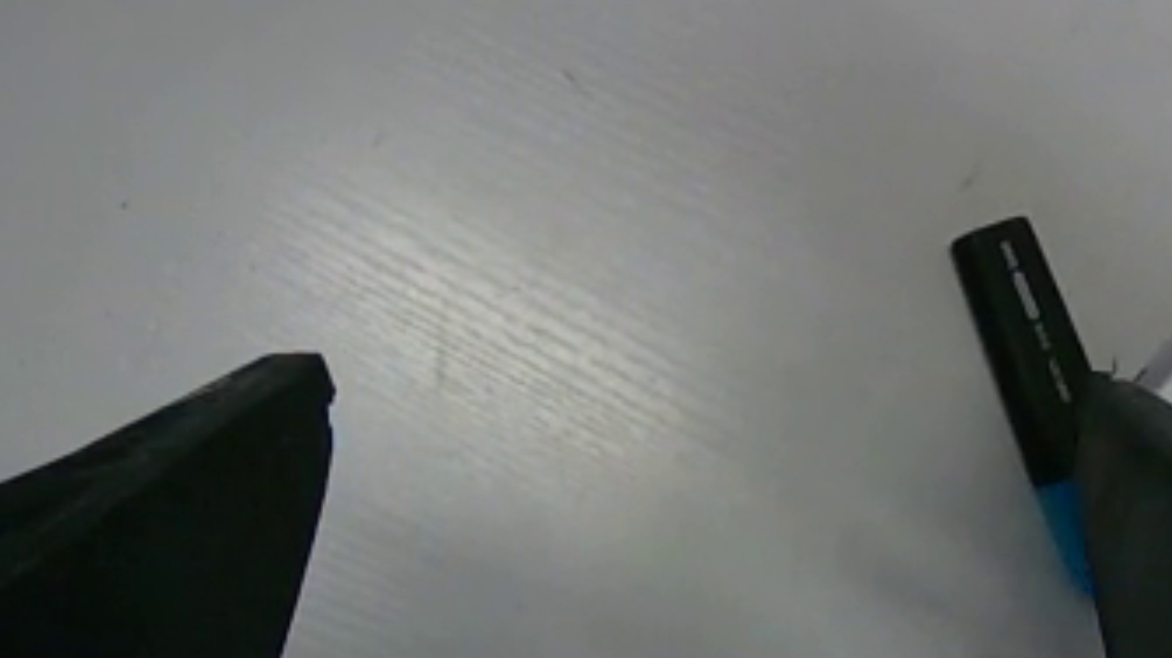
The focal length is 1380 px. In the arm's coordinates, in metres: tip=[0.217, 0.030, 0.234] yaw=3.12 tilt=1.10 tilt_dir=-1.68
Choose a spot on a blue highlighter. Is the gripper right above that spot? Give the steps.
Blue highlighter: at (1023, 327)
Spot straight below the gripper: (585, 477)
Error right in the image ≈ 0.118 m
Error up in the image ≈ 0.042 m
Image right, in the arm's axes = (cos(yaw), sin(yaw)) = (cos(3.12), sin(3.12)) = (-1.000, 0.022)
Image up, in the arm's axes = (-sin(yaw), cos(yaw)) = (-0.022, -1.000)
Move = error right · image right + error up · image up = 0.118 · (-1.000, 0.022) + 0.042 · (-0.022, -1.000) = (-0.119, -0.039) m
New position = tip + move = (0.217, 0.030) + (-0.119, -0.039) = (0.098, -0.009) m
Distance to move = √((-0.119)² + (-0.039)²) = 0.125 m
Lined up (within 0.02 m)? 0.125 ≥ 0.02, so no
